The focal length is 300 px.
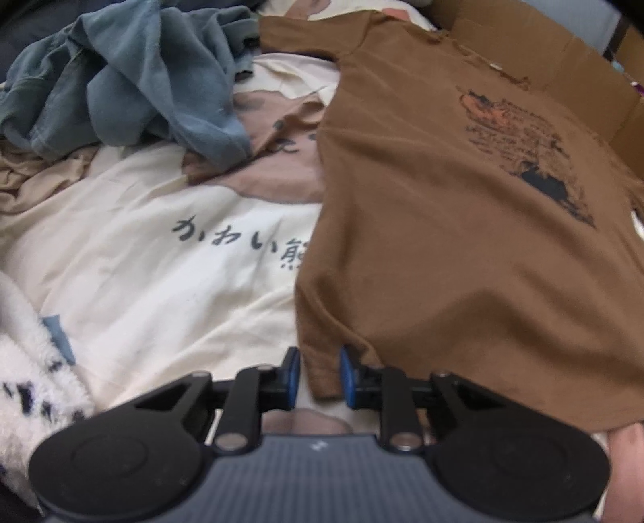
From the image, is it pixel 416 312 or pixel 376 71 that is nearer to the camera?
pixel 416 312

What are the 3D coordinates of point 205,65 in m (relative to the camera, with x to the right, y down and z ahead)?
(-0.098, -0.185, 0.188)

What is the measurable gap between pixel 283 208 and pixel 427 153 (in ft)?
0.425

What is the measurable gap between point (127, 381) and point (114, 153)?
21.8 centimetres

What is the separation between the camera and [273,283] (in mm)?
190

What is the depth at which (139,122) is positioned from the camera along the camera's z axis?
7.51 inches

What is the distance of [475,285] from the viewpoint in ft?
0.603

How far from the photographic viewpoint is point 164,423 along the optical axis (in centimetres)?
6.0

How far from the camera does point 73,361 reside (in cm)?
13.6

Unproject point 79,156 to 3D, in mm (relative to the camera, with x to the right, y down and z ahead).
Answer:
(-238, -126, 201)

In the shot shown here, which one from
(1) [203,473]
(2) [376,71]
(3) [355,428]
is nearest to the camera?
(1) [203,473]

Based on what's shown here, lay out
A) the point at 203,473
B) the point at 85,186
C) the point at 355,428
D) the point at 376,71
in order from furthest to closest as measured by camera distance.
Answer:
the point at 376,71 → the point at 85,186 → the point at 355,428 → the point at 203,473

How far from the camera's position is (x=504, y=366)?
166 millimetres

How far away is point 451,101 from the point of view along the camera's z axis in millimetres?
308

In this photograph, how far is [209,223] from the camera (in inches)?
7.65

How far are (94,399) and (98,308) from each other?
0.195 feet

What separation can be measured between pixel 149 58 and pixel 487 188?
28.8 centimetres

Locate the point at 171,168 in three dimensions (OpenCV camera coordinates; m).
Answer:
(-0.126, -0.098, 0.215)

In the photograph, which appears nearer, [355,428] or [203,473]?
[203,473]

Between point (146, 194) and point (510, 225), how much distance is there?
288mm

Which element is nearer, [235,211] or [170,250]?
[170,250]

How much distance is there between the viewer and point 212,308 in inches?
6.73

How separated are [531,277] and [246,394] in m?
0.217
